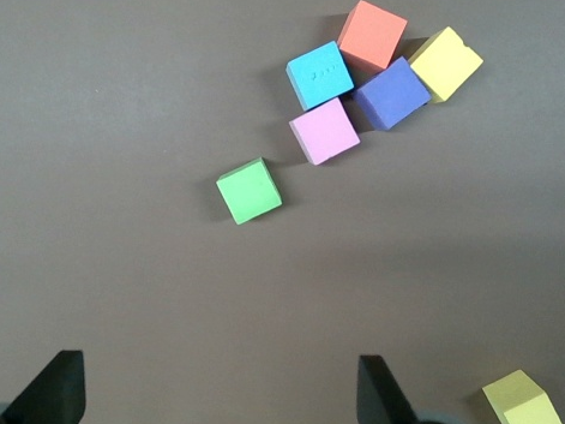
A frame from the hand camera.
(1) with the green cube at x=248, y=189 as reference, is the purple block at x=395, y=93 up or down in the image
Solution: up
(2) Would the robot find the yellow block at x=443, y=63 too wide for its fingers, which open to 48 mm? (yes/no)
Solution: yes
(3) The purple block at x=395, y=93 is the destination. Which way should the green cube at x=248, y=189 be pushed: left or right?
Solution: right
(4) Seen from the wrist camera, is moving the green cube at x=248, y=189 toward the yellow block at x=443, y=63 a move to the right or to the left?
Solution: right
